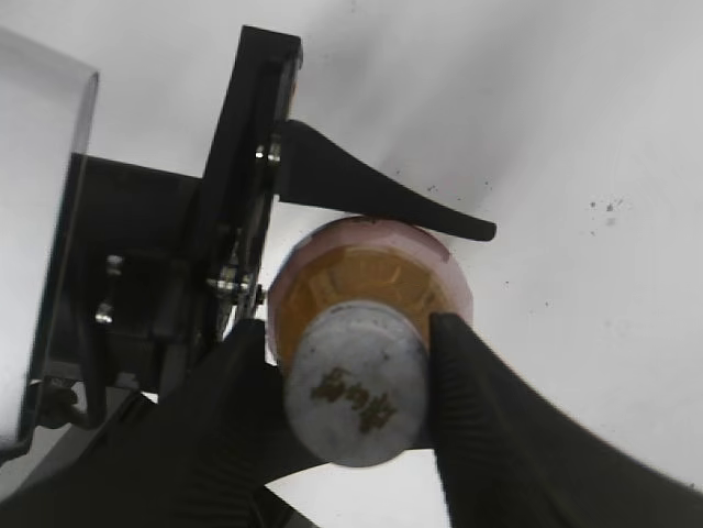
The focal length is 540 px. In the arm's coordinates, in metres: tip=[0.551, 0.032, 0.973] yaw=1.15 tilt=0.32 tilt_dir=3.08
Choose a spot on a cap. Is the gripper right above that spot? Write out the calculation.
Cap: pixel (354, 397)
Where the gripper would land: (348, 357)
Error right in the image ≈ 0.003 m
Error up in the image ≈ -0.002 m
Image right, in the arm's axes = (cos(yaw), sin(yaw)) = (cos(1.15), sin(1.15)) = (0.408, 0.913)
Image up, in the arm's axes = (-sin(yaw), cos(yaw)) = (-0.913, 0.408)
Move = error right × image right + error up × image up = 0.003 × (0.408, 0.913) + (-0.002) × (-0.913, 0.408) = (0.003, 0.002) m
New position = tip + move = (0.551, 0.032) + (0.003, 0.002) = (0.554, 0.034) m
Length of the move = √(0.003² + 0.002²) = 0.004 m
Lined up (within 0.02 m)? 0.004 < 0.02, so yes
